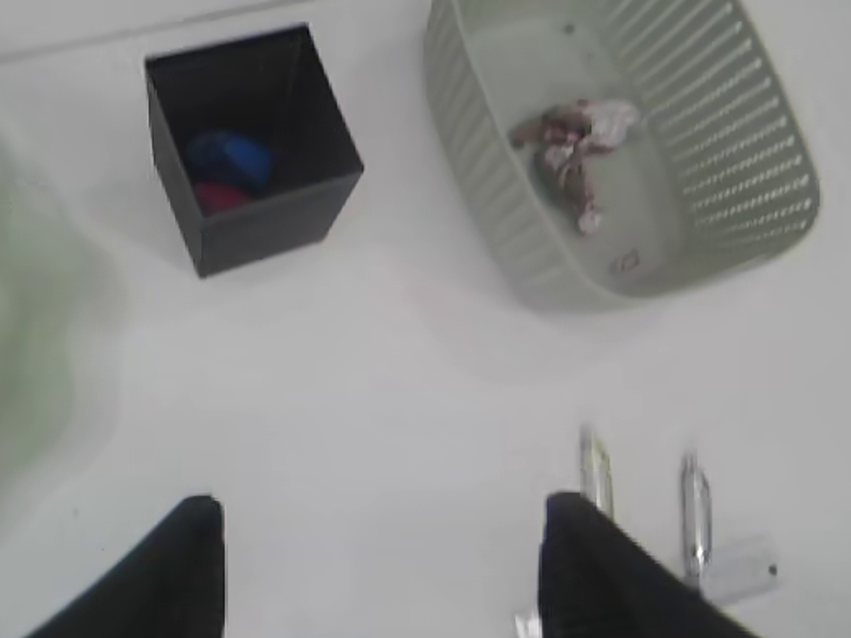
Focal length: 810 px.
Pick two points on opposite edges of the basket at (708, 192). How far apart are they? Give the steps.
True size ≈ 16.6 cm
Opposite edges: (453, 171), (764, 54)
Size in the image = √((764 − 453)² + (171 − 54)²) = 332 px
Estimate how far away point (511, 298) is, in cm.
46.0
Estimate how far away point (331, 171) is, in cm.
36.8
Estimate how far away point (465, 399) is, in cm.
44.3
